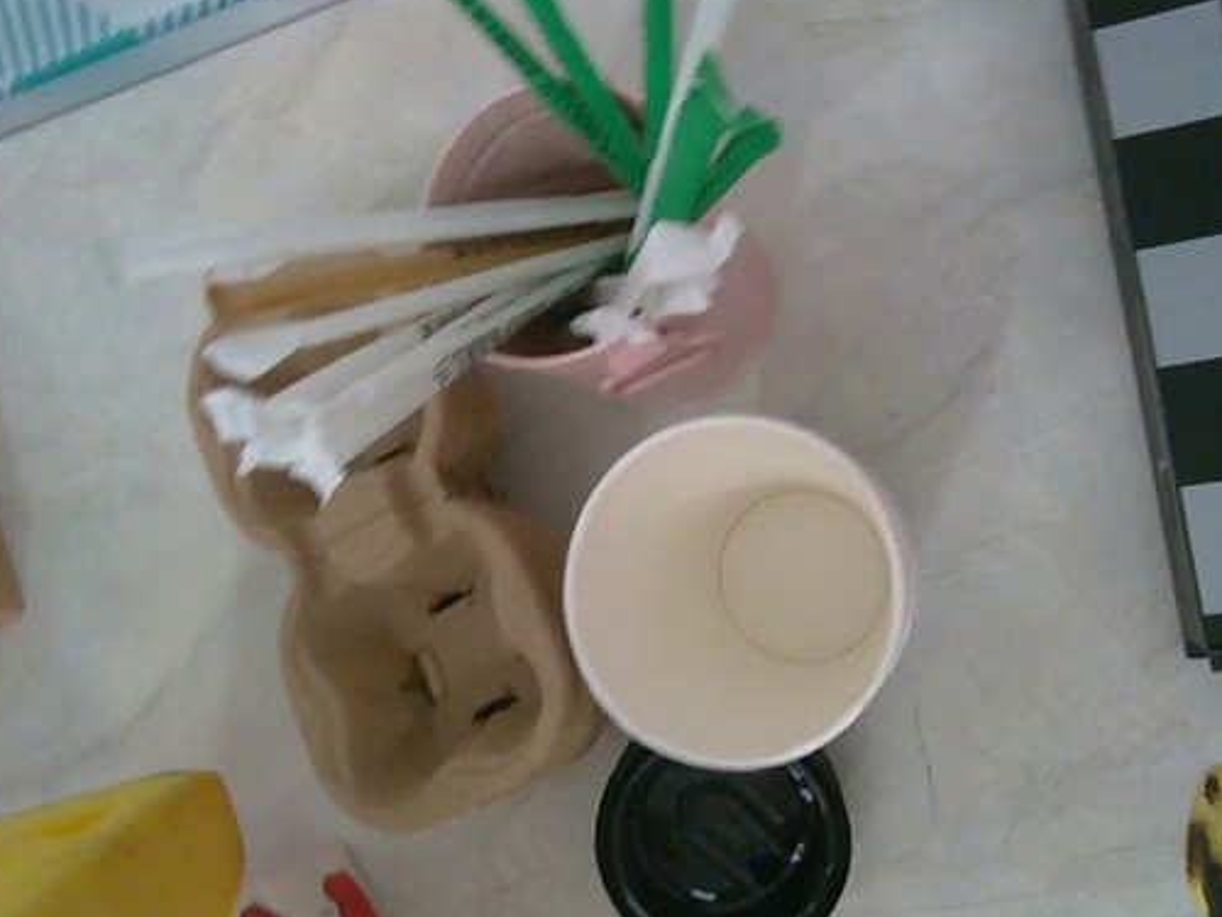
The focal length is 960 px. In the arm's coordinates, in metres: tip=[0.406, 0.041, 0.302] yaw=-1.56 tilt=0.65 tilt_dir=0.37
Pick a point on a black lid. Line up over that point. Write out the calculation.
Black lid: pixel (724, 866)
Where the gripper would land: (862, 683)
Offset right in the picture ≈ -0.066 m
Offset up in the picture ≈ -0.078 m
Picture right, in the arm's axes = (cos(yaw), sin(yaw)) = (cos(-1.56), sin(-1.56)) = (0.011, -1.000)
Picture up, in the arm's axes = (-sin(yaw), cos(yaw)) = (1.000, 0.011)
Move = offset right · picture right + offset up · picture up = -0.066 · (0.011, -1.000) + (-0.078) · (1.000, 0.011) = (-0.079, 0.065) m
New position = tip + move = (0.406, 0.041) + (-0.079, 0.065) = (0.327, 0.106) m
Length of the move = √((-0.079)² + 0.065²) = 0.102 m
Lined up before moving (within 0.02 m)? 0.102 ≥ 0.02, so no
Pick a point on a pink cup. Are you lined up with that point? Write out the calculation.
Pink cup: pixel (514, 147)
Where the gripper would land: (862, 683)
Offset right in the picture ≈ -0.118 m
Offset up in the picture ≈ 0.175 m
Picture right, in the arm's axes = (cos(yaw), sin(yaw)) = (cos(-1.56), sin(-1.56)) = (0.011, -1.000)
Picture up, in the arm's axes = (-sin(yaw), cos(yaw)) = (1.000, 0.011)
Move = offset right · picture right + offset up · picture up = -0.118 · (0.011, -1.000) + 0.175 · (1.000, 0.011) = (0.174, 0.120) m
New position = tip + move = (0.406, 0.041) + (0.174, 0.120) = (0.580, 0.161) m
Length of the move = √(0.174² + 0.120²) = 0.211 m
Lined up (within 0.02 m)? 0.211 ≥ 0.02, so no
